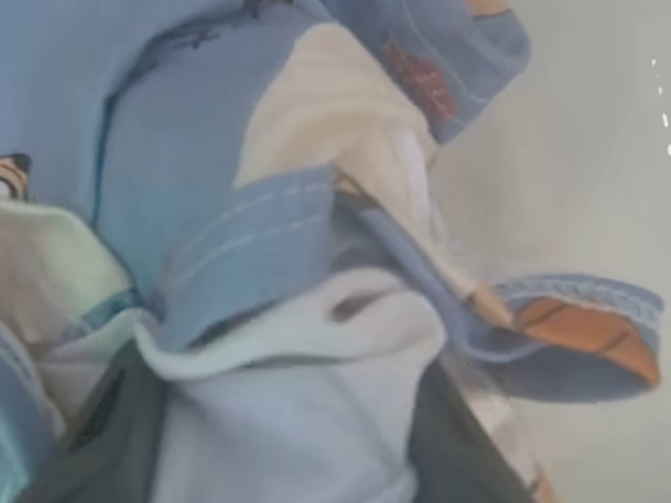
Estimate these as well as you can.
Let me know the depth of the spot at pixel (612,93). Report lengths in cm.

16.2

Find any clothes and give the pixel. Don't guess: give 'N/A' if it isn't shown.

(184,98)

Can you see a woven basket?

No

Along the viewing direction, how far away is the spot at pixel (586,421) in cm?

17.8

